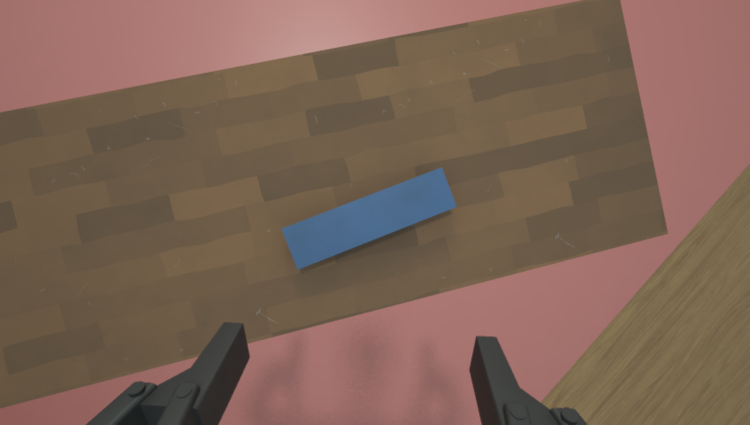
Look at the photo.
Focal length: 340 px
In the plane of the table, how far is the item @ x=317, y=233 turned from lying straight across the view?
21 deg.

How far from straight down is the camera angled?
5 deg.

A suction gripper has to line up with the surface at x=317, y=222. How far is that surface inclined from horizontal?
0 deg.

